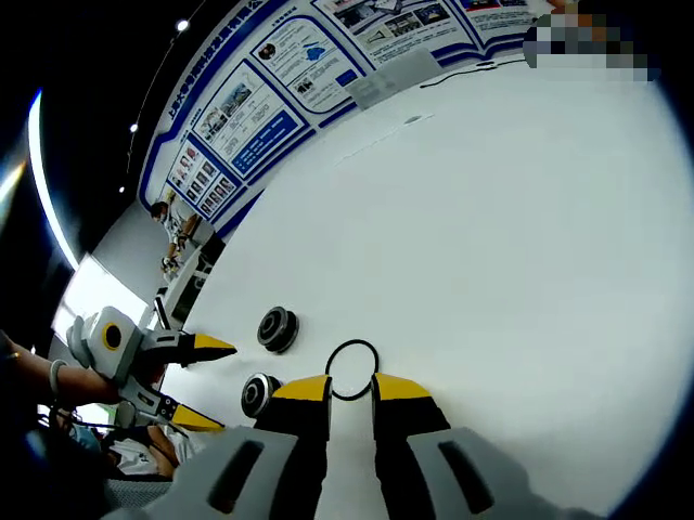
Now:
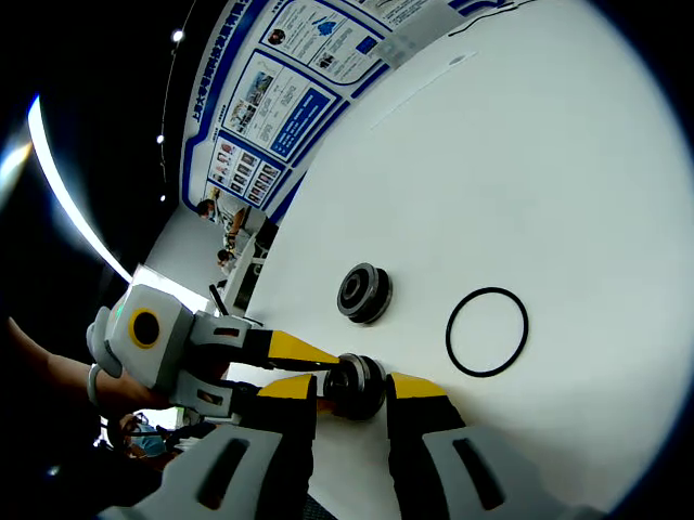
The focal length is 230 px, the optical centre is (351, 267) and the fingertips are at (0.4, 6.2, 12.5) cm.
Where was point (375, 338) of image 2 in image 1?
[281, 364]
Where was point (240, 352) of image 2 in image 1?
[174, 351]
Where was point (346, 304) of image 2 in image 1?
[263, 336]
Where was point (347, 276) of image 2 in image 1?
[266, 315]
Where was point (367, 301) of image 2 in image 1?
[277, 336]
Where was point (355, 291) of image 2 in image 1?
[270, 327]
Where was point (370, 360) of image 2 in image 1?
[275, 379]
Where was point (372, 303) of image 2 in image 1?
[281, 338]
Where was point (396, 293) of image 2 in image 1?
[300, 331]
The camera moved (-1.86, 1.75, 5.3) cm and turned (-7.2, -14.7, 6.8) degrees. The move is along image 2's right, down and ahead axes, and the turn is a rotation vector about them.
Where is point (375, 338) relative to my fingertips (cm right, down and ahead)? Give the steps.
In image 1: (281, 364)
Lens distortion: too large to triangulate
Depth by eye ~ 15.0 cm
Right of the camera ~ 1.7 cm
Down from the camera ~ 4.8 cm
From the fingertips = (right, down, depth) - fingertips = (1.7, 4.8, 15.0) - (0.4, 6.2, 12.5) = (1.3, -1.4, 2.5) cm
Between the fingers? no
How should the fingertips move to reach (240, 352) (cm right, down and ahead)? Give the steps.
In image 1: (174, 351)
Lens distortion: too large to triangulate
Depth by eye ~ 13.8 cm
Right of the camera ~ -7.7 cm
Down from the camera ~ 5.9 cm
From the fingertips = (right, down, depth) - fingertips = (-7.7, 5.9, 13.8) - (0.4, 6.2, 12.5) = (-8.1, -0.3, 1.3) cm
Between the fingers? no
